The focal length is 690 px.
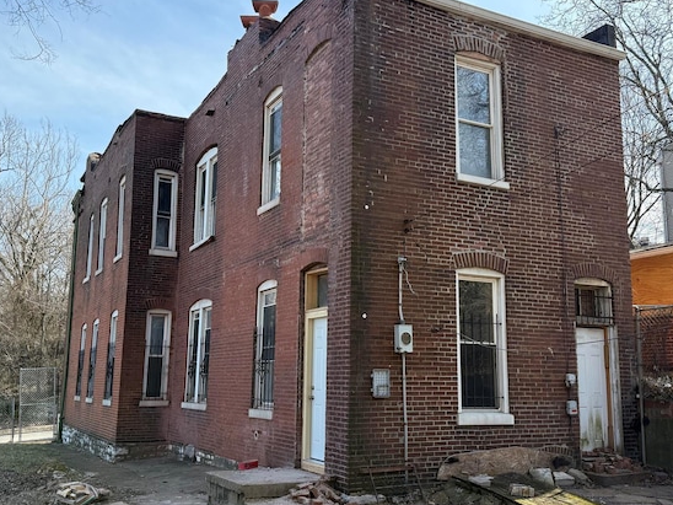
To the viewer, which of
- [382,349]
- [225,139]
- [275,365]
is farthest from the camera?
[225,139]

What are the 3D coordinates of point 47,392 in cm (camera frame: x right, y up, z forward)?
(-1090, -528, 2578)

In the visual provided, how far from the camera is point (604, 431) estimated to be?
1111 centimetres

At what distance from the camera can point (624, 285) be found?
1156cm

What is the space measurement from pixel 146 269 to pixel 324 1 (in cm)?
849

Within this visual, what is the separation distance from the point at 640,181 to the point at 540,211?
12.8 m

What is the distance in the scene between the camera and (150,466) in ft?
46.2

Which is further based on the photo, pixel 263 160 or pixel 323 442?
pixel 263 160

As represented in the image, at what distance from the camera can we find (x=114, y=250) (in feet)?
59.7

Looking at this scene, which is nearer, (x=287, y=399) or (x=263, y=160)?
(x=287, y=399)

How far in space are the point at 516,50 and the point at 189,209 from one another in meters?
8.60

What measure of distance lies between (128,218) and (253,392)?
23.9 feet

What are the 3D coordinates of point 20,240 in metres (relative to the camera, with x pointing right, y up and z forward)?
(-15.54, 0.60, 33.70)

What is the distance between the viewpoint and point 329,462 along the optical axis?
895 centimetres

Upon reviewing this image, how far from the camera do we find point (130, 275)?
16354 millimetres

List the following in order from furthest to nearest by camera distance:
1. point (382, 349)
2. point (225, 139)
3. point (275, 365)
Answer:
point (225, 139), point (275, 365), point (382, 349)

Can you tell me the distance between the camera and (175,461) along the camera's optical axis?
14675mm

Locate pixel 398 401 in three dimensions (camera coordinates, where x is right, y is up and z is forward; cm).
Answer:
(82, -196, 903)

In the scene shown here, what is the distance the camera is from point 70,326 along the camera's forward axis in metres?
23.9

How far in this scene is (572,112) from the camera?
38.3ft

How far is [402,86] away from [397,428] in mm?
4829

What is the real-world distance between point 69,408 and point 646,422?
1714cm

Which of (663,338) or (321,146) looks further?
(663,338)
